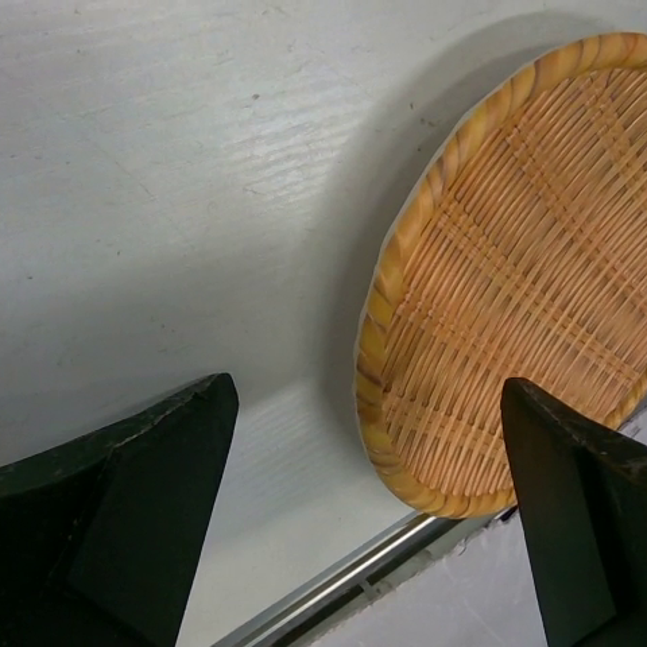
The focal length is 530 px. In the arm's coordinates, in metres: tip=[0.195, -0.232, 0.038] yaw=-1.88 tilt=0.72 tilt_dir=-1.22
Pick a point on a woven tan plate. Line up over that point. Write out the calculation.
Woven tan plate: at (546, 256)
Going straight down, the gripper lands at: (365, 388)
Error right in the image ~ 0.081 m
Error up in the image ~ 0.020 m
Image right, in the arm's axes = (cos(yaw), sin(yaw)) = (cos(-1.88), sin(-1.88)) = (-0.304, -0.953)
Image up, in the arm's axes = (-sin(yaw), cos(yaw)) = (0.953, -0.304)
Move = error right * image right + error up * image up = 0.081 * (-0.304, -0.953) + 0.020 * (0.953, -0.304) = (-0.006, -0.083) m
Target = tip + move = (0.195, -0.232) + (-0.006, -0.083) = (0.189, -0.315) m
Length of the move = sqrt((-0.006)**2 + (-0.083)**2) = 0.083 m
Lined up already (within 0.02 m)? 0.083 >= 0.02, so no
